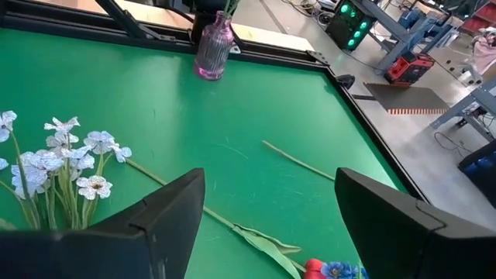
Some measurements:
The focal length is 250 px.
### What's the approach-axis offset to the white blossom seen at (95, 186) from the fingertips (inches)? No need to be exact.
6

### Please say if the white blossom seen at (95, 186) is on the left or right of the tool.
left

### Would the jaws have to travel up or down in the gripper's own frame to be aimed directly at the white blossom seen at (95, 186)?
down

